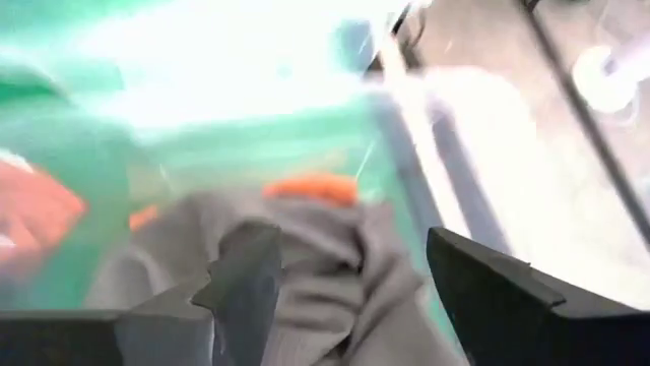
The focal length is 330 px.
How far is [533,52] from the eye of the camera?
1.49 metres

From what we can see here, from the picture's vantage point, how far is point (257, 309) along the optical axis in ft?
0.25

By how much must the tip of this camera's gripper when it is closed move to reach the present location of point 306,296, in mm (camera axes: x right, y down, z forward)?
(-23, 47, 82)

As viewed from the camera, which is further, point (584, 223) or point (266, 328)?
point (584, 223)

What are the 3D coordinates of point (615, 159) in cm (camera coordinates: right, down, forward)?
(124.9, -10.9, 141.2)

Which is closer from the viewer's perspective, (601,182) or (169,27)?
(169,27)

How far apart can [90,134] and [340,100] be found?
0.739 feet

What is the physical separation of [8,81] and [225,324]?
14.15 inches

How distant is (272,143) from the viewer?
0.30 m

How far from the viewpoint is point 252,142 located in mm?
301

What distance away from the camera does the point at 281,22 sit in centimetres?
34.1

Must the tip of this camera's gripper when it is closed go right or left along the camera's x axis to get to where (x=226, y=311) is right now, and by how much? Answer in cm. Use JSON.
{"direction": "left", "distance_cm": 2.9}

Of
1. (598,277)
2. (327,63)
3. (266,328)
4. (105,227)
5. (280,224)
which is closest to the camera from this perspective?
(266,328)

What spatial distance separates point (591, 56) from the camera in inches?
59.58

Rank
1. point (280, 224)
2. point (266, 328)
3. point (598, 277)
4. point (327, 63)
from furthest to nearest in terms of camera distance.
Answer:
point (598, 277)
point (327, 63)
point (280, 224)
point (266, 328)

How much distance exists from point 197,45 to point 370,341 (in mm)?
303

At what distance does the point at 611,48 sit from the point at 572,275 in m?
1.15

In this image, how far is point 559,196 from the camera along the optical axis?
1317 millimetres

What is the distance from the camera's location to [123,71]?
30.0cm

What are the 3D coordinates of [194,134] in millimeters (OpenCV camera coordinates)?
(-120, -44, 295)

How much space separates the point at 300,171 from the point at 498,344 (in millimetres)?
243

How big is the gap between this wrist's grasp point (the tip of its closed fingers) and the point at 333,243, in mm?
80

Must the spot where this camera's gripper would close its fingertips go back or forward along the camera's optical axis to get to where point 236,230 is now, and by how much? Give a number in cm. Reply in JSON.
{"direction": "forward", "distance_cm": 5.2}

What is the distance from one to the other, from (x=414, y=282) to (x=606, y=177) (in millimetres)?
1629

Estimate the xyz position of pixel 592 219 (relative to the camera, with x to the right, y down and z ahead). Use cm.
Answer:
(106.8, 14.1, 131.4)

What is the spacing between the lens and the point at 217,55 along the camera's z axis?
320 mm
